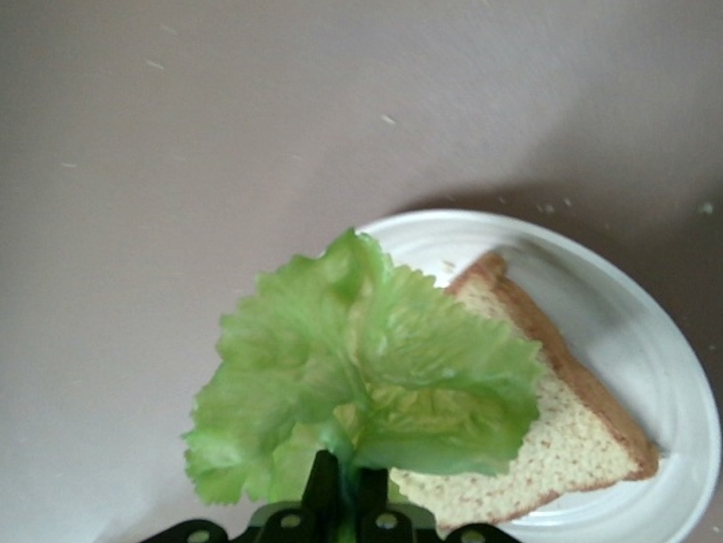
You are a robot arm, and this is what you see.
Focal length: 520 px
Input: Let me know the depth of the lettuce at pixel (359,372).
Output: 14.9 centimeters
Input: If I drew a straight line from the bread at pixel (561,440) to the plate at pixel (655,372), how long would it be?
Output: 4.8 centimeters
Input: What is the distance between the camera and the bread at pixel (561,440)?
Output: 21.4 centimeters
Input: Say which is nearer to the lens: the plate at pixel (655,372) or the spot at pixel (433,340).
Output: the spot at pixel (433,340)
Input: The spot at pixel (667,136) is how far from the camera?
Output: 17.3 centimeters
